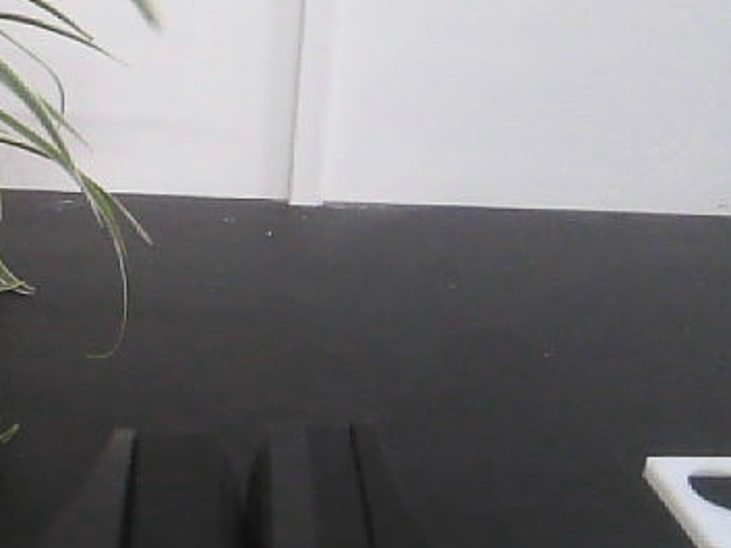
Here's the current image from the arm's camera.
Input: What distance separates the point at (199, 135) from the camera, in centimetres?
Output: 81.0 cm
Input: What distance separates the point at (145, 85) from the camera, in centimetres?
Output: 78.6 cm
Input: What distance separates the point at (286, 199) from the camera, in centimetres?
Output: 84.1 cm
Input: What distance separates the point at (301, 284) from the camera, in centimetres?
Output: 67.1 cm
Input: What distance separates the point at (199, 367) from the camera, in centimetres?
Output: 54.8 cm
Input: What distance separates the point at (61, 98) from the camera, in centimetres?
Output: 77.8 cm
